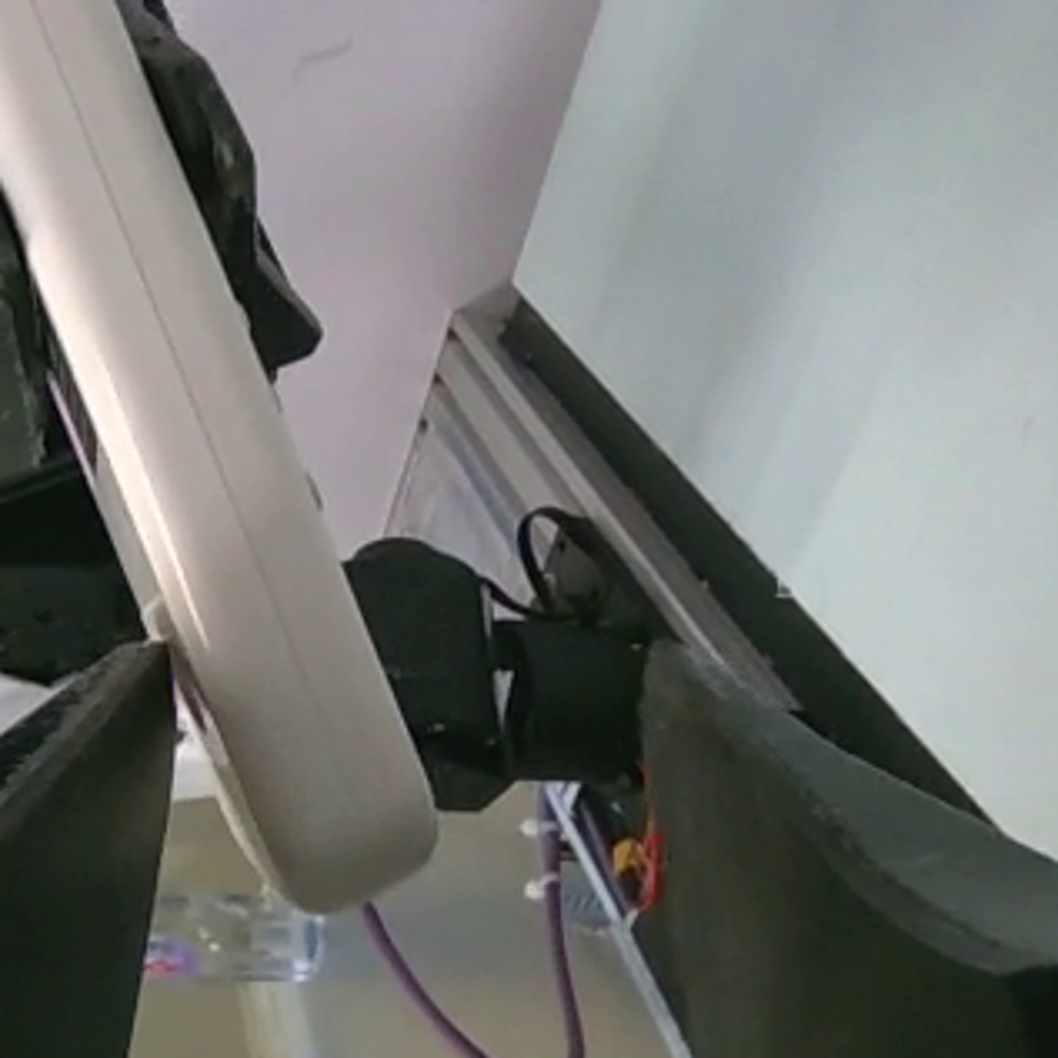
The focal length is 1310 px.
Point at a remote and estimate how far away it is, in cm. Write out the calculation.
Position in the image: (155, 382)
Edges: (51, 323), (215, 257)
Size in pixels = sqrt((215 - 51)^2 + (323 - 257)^2) = 177 px
Physical size: about 1.7 cm
Depth = focal length * physical size / size in pixels = 1310 * 1.7 / 177 = 12.6 cm
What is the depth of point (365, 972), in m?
0.798
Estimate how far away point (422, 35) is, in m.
0.665
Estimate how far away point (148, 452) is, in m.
0.121
